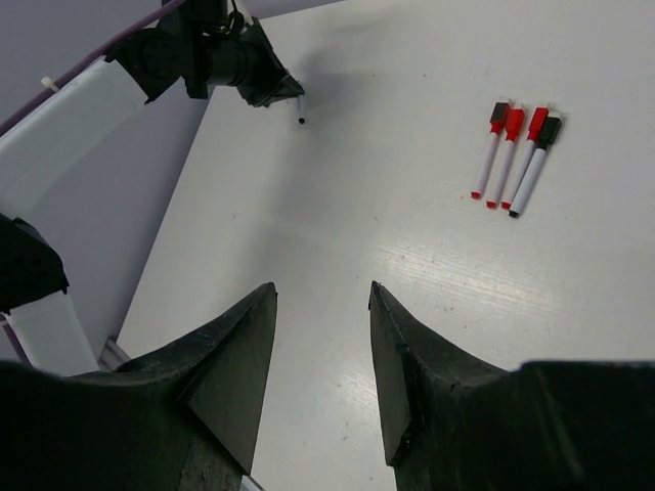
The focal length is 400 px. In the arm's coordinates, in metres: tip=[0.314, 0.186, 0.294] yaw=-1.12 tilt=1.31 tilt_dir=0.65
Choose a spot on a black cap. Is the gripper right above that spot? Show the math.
Black cap: pixel (550, 129)
Going straight down, the gripper lands at: (521, 355)
Gap right in the image ≈ 0.063 m
Gap up in the image ≈ 0.207 m
Image right, in the arm's axes = (cos(yaw), sin(yaw)) = (cos(-1.12), sin(-1.12)) = (0.436, -0.900)
Image up, in the arm's axes = (-sin(yaw), cos(yaw)) = (0.900, 0.436)
Move = gap right * image right + gap up * image up = 0.063 * (0.436, -0.900) + 0.207 * (0.900, 0.436) = (0.214, 0.034) m
Target = tip + move = (0.314, 0.186) + (0.214, 0.034) = (0.528, 0.220) m
Length of the move = sqrt(0.214^2 + 0.034^2) = 0.217 m
Lined up (within 0.02 m)? 0.217 >= 0.02, so no
